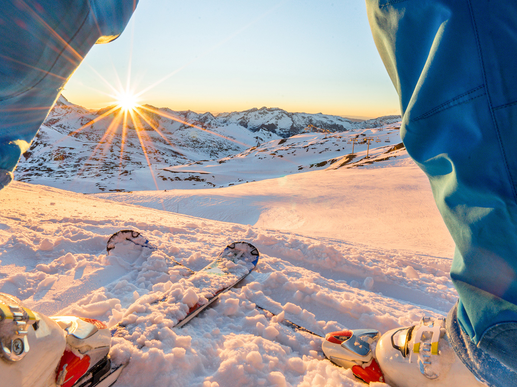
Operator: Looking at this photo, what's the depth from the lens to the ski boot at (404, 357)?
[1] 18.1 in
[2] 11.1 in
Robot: [1] 18.1 in
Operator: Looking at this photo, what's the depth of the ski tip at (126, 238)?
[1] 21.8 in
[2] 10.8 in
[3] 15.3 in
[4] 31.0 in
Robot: [4] 31.0 in
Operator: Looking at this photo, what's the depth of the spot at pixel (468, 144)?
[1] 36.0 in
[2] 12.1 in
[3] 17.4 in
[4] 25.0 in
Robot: [2] 12.1 in
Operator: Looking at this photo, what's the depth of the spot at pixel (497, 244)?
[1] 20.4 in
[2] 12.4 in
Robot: [2] 12.4 in
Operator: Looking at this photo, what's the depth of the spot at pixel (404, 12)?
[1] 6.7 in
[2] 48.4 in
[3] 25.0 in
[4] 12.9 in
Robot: [4] 12.9 in
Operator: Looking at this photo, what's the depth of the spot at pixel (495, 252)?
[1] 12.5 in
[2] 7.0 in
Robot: [1] 12.5 in
